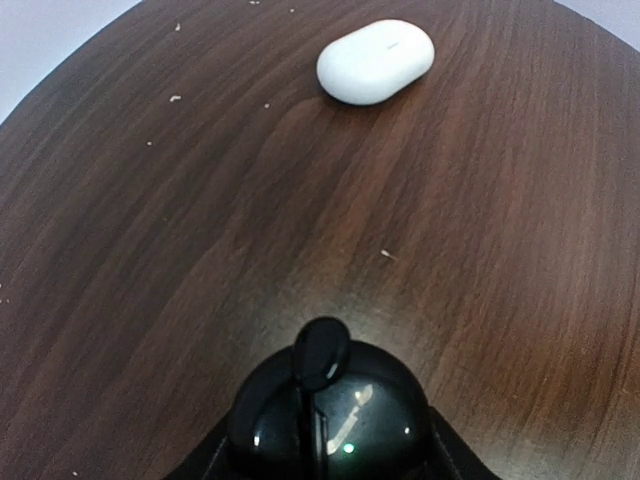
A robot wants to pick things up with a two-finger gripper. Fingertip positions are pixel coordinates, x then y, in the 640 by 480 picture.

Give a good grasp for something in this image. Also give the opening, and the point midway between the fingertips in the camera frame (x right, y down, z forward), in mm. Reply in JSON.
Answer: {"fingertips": [[290, 85], [445, 58]], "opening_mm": 87, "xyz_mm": [23, -92, 151]}

